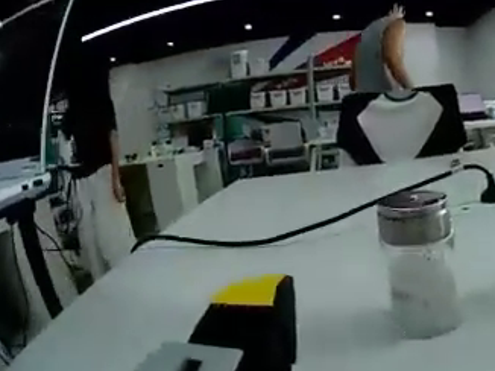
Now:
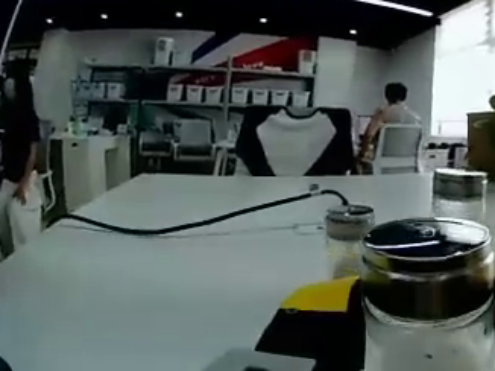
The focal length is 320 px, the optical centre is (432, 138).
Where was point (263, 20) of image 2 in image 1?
[336, 17]
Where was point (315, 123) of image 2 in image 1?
[419, 103]
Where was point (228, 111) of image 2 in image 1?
[316, 110]
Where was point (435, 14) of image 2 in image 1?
out of view
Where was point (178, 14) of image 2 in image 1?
[247, 26]
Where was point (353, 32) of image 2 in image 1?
[429, 14]
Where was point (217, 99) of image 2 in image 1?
[303, 100]
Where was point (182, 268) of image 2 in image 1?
[315, 279]
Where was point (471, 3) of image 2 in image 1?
out of view
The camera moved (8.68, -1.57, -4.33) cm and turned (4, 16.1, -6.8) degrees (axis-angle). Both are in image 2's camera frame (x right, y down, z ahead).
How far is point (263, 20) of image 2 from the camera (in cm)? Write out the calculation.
Match in image 1: (336, 17)
Lens distortion: too large to triangulate
Estimated depth ≈ 450.8 cm
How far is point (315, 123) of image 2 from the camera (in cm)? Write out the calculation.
Match in image 1: (419, 103)
Lens distortion: too large to triangulate
Estimated depth ≈ 116.4 cm
